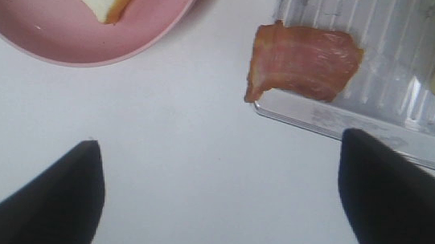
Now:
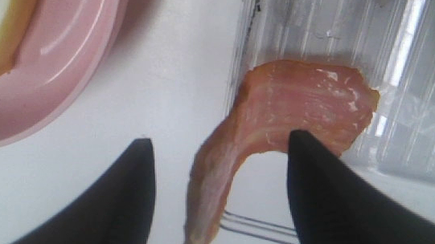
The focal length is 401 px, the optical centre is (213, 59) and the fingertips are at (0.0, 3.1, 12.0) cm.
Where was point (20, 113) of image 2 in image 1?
[118, 49]
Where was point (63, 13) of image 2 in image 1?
out of view
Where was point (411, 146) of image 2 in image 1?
[383, 92]
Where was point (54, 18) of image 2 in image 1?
out of view
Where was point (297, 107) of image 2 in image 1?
[308, 61]
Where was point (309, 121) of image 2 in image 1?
[316, 71]
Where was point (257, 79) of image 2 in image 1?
[284, 35]
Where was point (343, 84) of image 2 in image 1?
[339, 45]
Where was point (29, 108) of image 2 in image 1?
[124, 47]
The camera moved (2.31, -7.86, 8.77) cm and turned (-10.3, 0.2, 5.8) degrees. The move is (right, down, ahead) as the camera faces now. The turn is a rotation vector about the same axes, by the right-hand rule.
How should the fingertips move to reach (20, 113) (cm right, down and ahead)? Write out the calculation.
Match in image 1: (118, 49)
Lens distortion: small
Without the rotation = (118, 49) rotated by (10.3, -0.2, -5.8) degrees = (110, -14)
Shift in y = -14 - 113 = -127 px
Pixels from centre = -14 - 59 = -73 px
Depth = (focal length × move down - pixels from centre × move ahead) / shift = (401 × (-7.86) - (-73) × 8.77) / (-127) = (-3151.86 - (-640.21)) / (-127) = -2511.65 / (-127) = 19.8 cm
Right of the camera = (x - centre x) × depth / focal length = (20 - 213) × 19.8 / 401 = -9.5 cm
Down from the camera = (y - centre y) × depth / focal length = (113 - 59) × 19.8 / 401 = 2.7 cm
From the fingertips = (right, down, depth) - fingertips = (-9.5, 2.7, 19.8) - (0.0, 3.1, 12.0) = (-9.5, -0.4, 7.8) cm
Between the fingers? no
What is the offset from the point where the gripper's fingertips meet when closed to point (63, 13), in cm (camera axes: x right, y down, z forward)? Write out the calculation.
Match in image 1: out of view, so can't triangulate
Depth by eye ≈ 19.2 cm
Right of the camera = (x - centre x) × depth / focal length = (63 - 213) × 19.2 / 401 = -7.2 cm
Down from the camera = (y - centre y) × depth / focal length = (13 - 59) × 19.2 / 401 = -2.2 cm
From the fingertips = (right, down, depth) - fingertips = (-7.2, -2.2, 19.2) - (0.0, 3.1, 12.0) = (-7.2, -5.3, 7.2) cm
Between the fingers? no
